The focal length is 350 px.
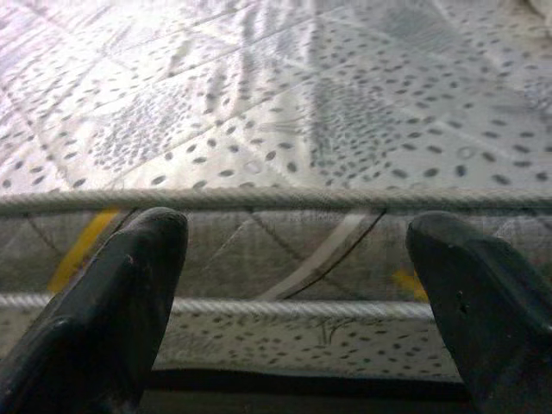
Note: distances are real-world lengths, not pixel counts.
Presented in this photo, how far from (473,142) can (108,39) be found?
0.394 m

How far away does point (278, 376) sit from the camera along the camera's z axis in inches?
12.91

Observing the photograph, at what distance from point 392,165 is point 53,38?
1.446 ft

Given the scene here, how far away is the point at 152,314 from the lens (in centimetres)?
7.7

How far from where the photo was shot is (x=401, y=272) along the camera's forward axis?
196mm

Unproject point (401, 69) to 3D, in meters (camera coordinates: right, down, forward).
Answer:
(0.099, -0.112, 0.283)

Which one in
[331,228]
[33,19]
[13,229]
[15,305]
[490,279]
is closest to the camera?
[490,279]

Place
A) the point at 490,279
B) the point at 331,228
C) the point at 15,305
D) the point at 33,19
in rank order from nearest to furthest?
the point at 490,279
the point at 331,228
the point at 15,305
the point at 33,19

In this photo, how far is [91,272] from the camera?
6.6 centimetres

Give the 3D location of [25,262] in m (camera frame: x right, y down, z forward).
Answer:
(-0.163, 0.035, 0.226)

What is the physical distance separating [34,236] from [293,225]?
0.162 metres

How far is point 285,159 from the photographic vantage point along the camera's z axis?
216mm

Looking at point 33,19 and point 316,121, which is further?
point 33,19

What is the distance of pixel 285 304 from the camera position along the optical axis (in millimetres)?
215

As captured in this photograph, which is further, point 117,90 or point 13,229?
point 117,90

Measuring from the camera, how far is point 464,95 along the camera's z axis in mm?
251

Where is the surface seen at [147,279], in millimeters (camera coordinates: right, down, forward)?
(-27, 15, 73)

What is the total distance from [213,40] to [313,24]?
0.342 feet

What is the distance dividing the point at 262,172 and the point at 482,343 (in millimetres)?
158

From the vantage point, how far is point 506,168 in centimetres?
19.4

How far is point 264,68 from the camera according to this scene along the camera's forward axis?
0.302 meters

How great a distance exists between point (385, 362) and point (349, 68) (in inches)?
9.46

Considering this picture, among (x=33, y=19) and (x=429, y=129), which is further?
(x=33, y=19)
